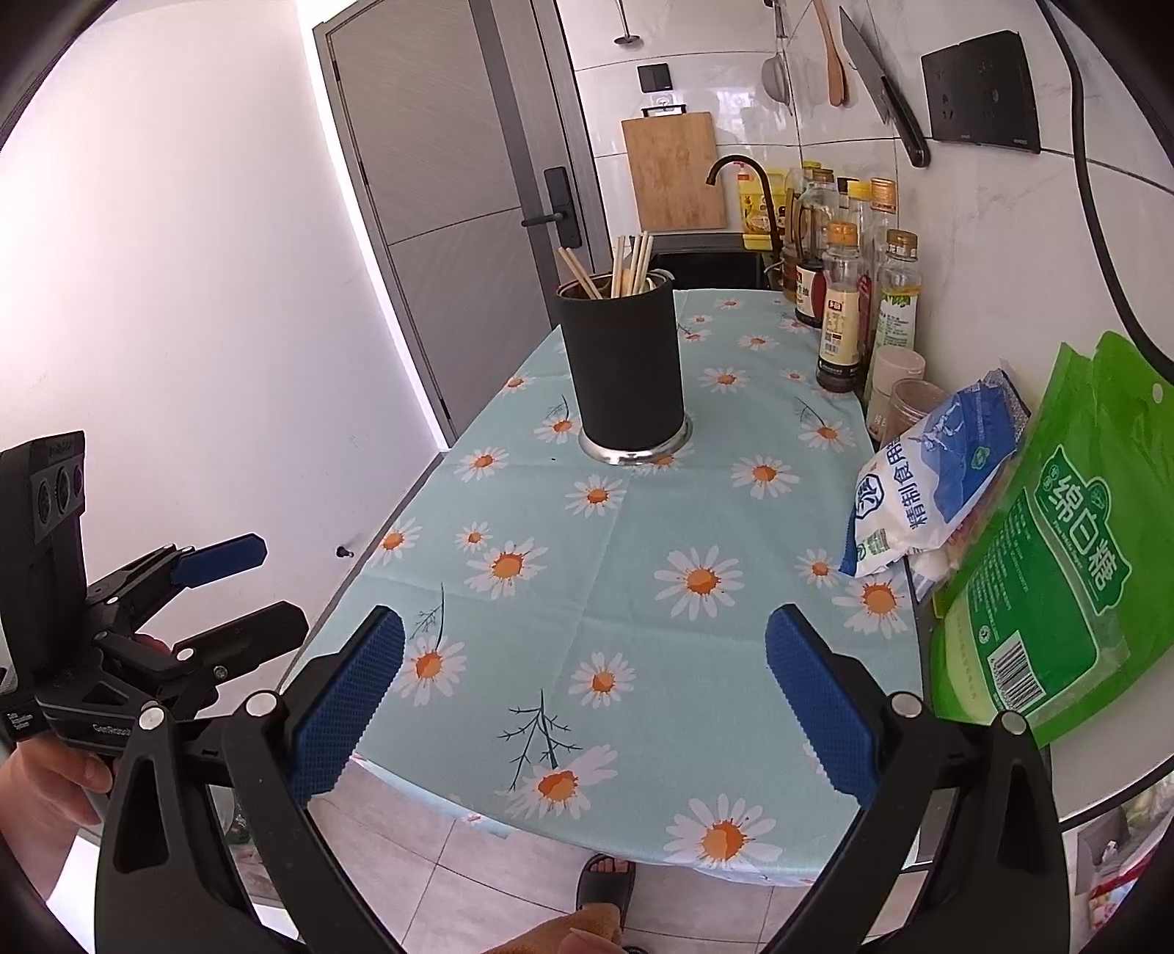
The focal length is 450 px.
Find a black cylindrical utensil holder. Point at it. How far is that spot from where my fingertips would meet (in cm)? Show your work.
Where the fingertips would meet: at (586, 611), depth ~ 12.9 cm
Black cylindrical utensil holder: at (624, 370), depth ~ 38.1 cm
Ahead = object depth - fingertip depth = 38.1 - 12.9 = 25.2 cm
Right of the fingertips ~ 3.6 cm
Down from the fingertips ~ -13.7 cm
Total distance = sqrt(ahead**2 + right**2 + down**2) = sqrt(25.2**2 + 3.6**2 + (-13.7)**2) = 28.9 cm
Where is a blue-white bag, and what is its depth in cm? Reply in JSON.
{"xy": [933, 477], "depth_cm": 25.1}
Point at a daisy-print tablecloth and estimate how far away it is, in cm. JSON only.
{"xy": [646, 587], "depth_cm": 32.3}
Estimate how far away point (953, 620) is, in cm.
20.3
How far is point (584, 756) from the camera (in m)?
0.233
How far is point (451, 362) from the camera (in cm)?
176.1
